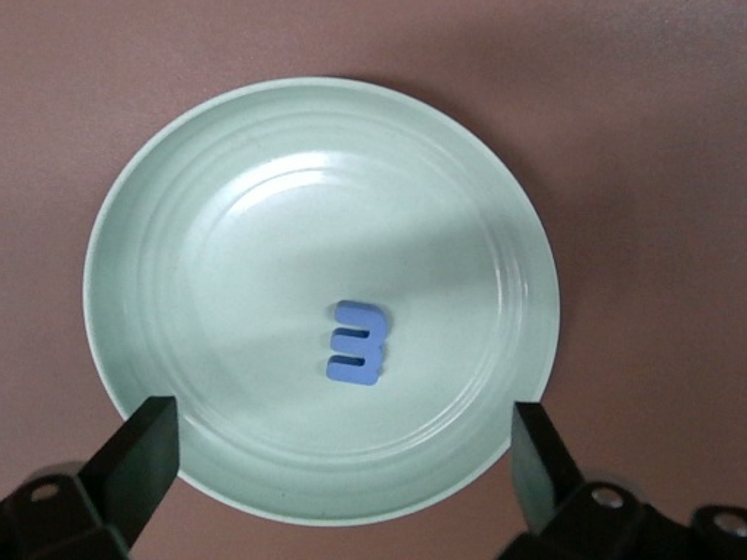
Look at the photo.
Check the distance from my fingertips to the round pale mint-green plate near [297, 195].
11.4 centimeters from the fingertips.

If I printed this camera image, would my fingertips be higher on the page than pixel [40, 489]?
Yes.

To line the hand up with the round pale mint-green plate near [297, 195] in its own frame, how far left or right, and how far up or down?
It's 2.7 centimeters left and 6.3 centimeters up in the gripper's frame.

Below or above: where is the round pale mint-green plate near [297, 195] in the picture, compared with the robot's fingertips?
In the picture, the round pale mint-green plate near [297, 195] is above the robot's fingertips.

